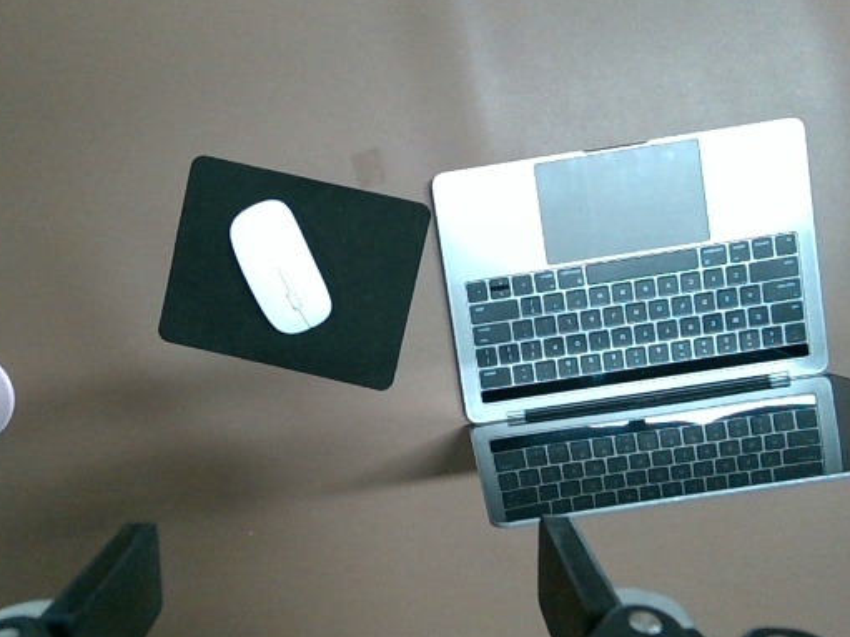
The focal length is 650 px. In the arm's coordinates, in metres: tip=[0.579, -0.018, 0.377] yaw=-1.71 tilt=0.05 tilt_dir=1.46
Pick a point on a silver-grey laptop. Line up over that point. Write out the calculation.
Silver-grey laptop: at (622, 265)
Where the gripper would land: (405, 323)
Offset right in the picture ~ 0.179 m
Offset up in the picture ~ 0.046 m
Picture right, in the arm's axes = (cos(yaw), sin(yaw)) = (cos(-1.71), sin(-1.71)) = (-0.139, -0.990)
Picture up, in the arm's axes = (-sin(yaw), cos(yaw)) = (0.990, -0.139)
Move = offset right * picture right + offset up * picture up = 0.179 * (-0.139, -0.990) + 0.046 * (0.990, -0.139) = (0.021, -0.184) m
Goal = tip + move = (0.579, -0.018) + (0.021, -0.184) = (0.600, -0.202) m
Distance to move = sqrt(0.021**2 + (-0.184)**2) = 0.185 m
Lined up already (within 0.02 m)? 0.185 >= 0.02, so no
